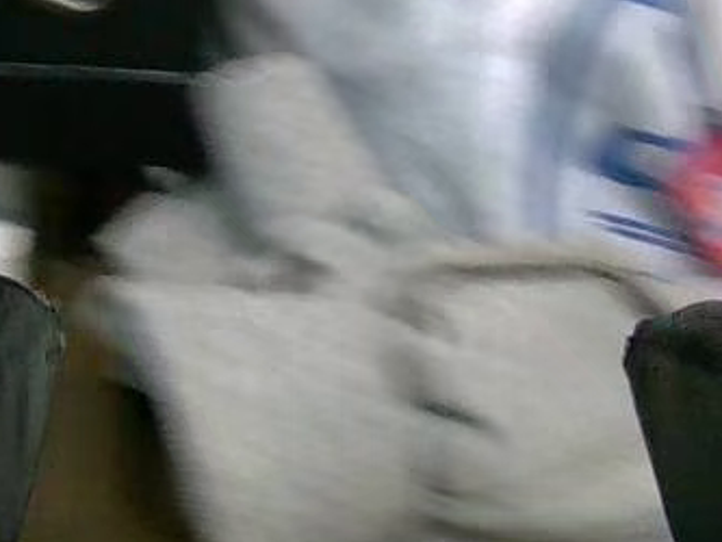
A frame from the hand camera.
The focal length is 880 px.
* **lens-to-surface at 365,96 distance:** 28.3 cm
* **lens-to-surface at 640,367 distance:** 10.5 cm
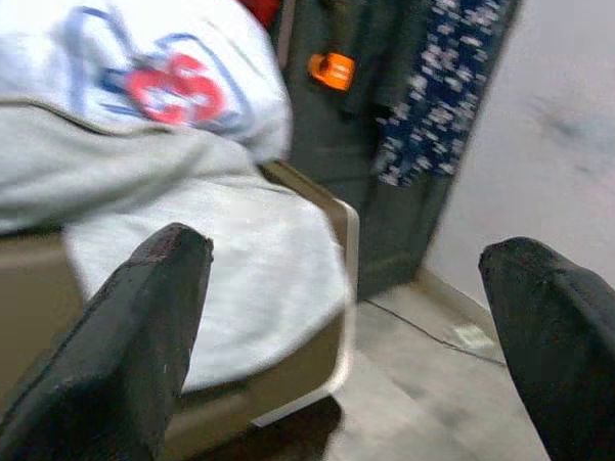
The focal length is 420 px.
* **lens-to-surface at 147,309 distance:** 6.6 cm
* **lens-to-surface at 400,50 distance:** 86.0 cm
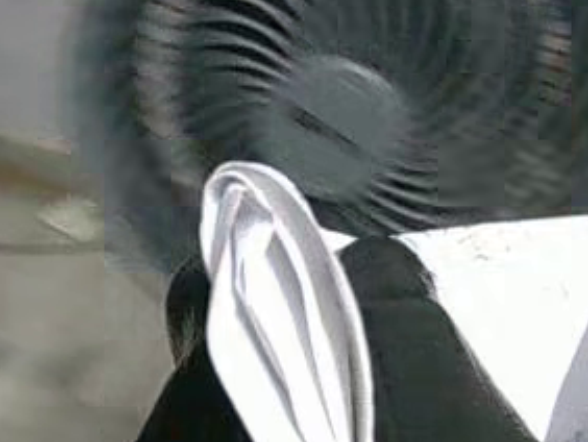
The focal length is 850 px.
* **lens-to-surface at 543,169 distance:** 36.2 cm
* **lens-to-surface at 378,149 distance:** 36.1 cm
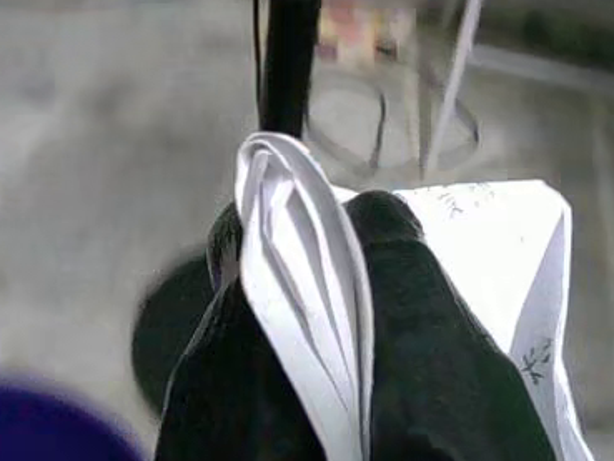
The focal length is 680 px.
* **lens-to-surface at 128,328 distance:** 79.1 cm
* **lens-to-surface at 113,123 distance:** 96.9 cm
